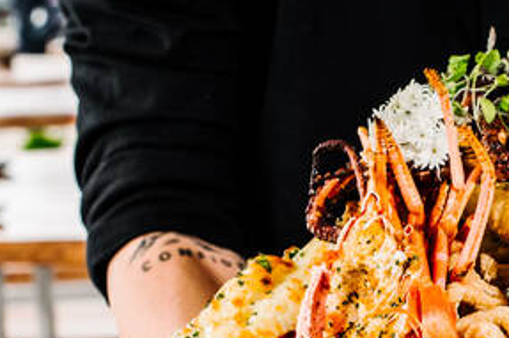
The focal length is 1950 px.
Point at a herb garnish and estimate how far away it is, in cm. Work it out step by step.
Position in the image: (483, 84)
Endpoints: (462, 122), (495, 32)
Size in the image = √((495 − 462)² + (122 − 32)²) = 96 px
Real size ≈ 5.3 cm
Depth = focal length × real size ÷ size in the image = 1950 × 5.3 ÷ 96 = 107.7 cm
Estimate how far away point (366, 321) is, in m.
1.055
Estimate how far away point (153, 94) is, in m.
1.332
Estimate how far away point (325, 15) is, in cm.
135.9
